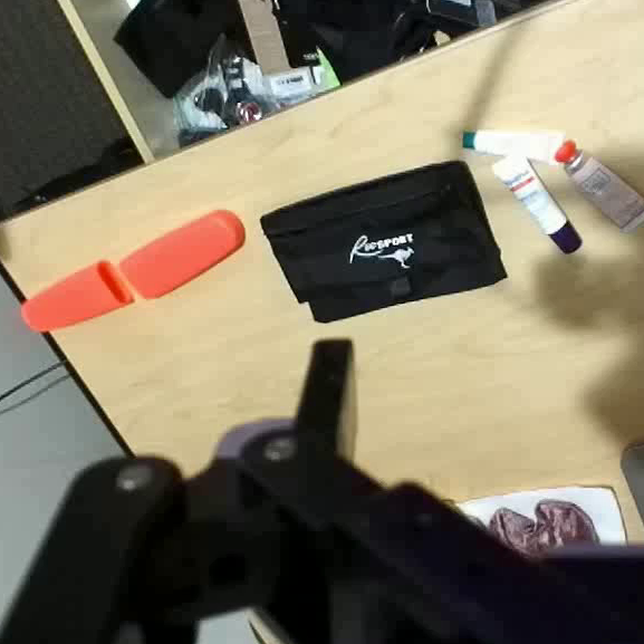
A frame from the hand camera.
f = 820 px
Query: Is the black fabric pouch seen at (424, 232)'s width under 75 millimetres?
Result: no
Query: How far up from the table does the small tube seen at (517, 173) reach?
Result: ~15 millimetres
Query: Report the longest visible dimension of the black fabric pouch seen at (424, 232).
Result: ~166 millimetres
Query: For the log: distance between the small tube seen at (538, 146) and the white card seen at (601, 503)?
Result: ~326 millimetres
